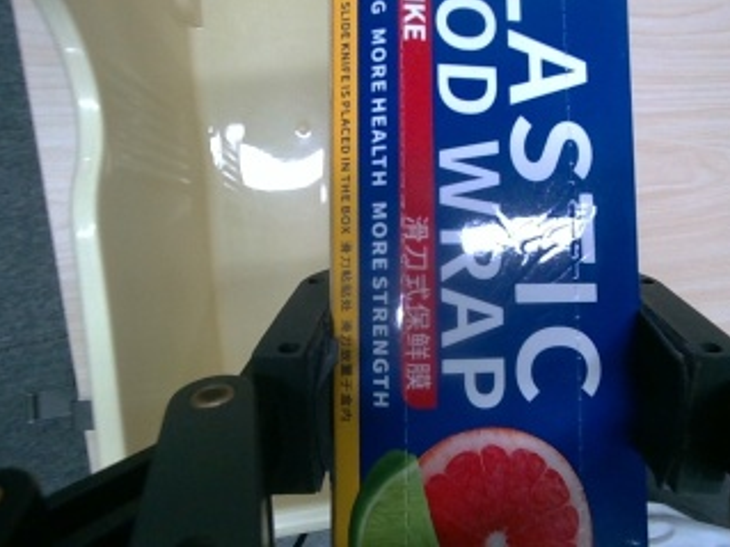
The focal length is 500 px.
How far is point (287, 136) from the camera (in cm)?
35.0
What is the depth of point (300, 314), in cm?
8.3
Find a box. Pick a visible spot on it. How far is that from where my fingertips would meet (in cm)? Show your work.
Where the fingertips would meet: at (468, 305), depth: about 11.4 cm
Box: at (483, 239), depth: about 8.4 cm
Forward = object depth - fingertip depth = 8.4 - 11.4 = -3.0 cm
Right of the fingertips: about 0.0 cm
Down from the fingertips: about -1.3 cm
Distance = sqrt(forward^2 + right^2 + down^2) = sqrt((-3.0)^2 + 0.0^2 + (-1.3)^2) = 3.3 cm
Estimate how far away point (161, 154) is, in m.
0.270
